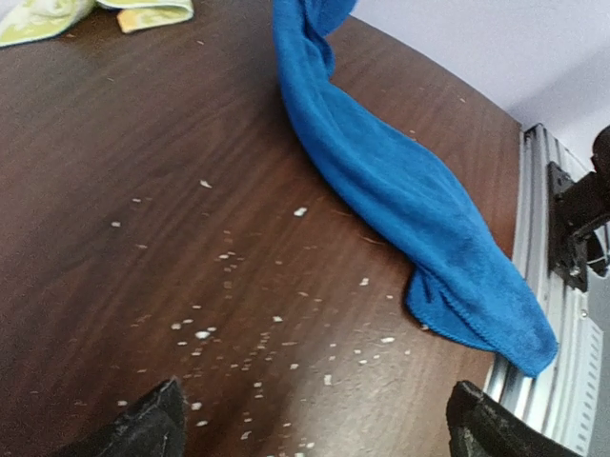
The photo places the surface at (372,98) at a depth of 309 mm.
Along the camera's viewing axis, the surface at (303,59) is 229 mm out.
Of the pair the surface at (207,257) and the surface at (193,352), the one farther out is the surface at (207,257).
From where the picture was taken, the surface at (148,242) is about 180 mm away.
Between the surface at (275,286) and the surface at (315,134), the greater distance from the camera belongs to the surface at (315,134).
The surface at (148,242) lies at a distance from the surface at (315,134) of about 136 mm.
